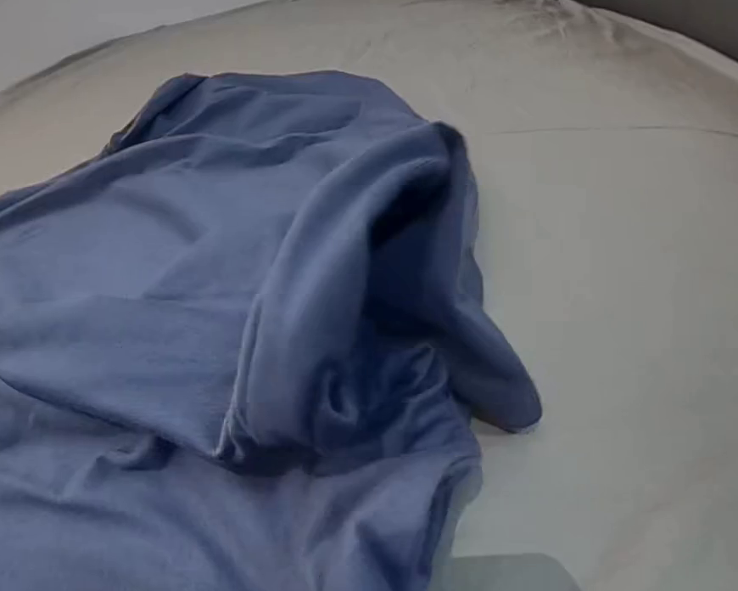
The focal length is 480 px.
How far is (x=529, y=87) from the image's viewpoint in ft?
1.213

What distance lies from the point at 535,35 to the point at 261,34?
1.325 ft

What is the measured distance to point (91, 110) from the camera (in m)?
0.519

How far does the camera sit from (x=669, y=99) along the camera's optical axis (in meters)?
0.362

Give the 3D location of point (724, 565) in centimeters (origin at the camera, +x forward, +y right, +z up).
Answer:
(9.8, 10.4, -7.1)

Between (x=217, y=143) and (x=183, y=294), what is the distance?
12.7 centimetres

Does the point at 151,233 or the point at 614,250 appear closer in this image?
the point at 614,250

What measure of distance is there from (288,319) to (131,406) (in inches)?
2.67

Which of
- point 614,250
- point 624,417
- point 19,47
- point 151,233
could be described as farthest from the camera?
point 19,47

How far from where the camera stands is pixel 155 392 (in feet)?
0.496

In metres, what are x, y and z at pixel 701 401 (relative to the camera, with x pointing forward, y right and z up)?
(0.138, 0.115, -0.031)

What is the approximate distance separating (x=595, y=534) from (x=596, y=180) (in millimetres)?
199

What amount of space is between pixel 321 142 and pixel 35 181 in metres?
0.281

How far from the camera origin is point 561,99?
349 millimetres

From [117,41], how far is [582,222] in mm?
1334

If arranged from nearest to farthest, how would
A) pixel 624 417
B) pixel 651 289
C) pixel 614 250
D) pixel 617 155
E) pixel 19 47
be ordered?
1. pixel 624 417
2. pixel 651 289
3. pixel 614 250
4. pixel 617 155
5. pixel 19 47

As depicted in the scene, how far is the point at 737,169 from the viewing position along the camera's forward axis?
0.869ft

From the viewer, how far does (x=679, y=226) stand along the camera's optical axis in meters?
0.214

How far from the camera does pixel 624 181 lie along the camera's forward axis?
9.72 inches

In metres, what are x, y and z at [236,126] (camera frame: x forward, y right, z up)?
(0.299, -0.084, 0.113)

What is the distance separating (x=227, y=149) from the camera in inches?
10.75

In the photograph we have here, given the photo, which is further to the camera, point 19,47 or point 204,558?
point 19,47

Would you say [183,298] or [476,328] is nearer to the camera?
[476,328]
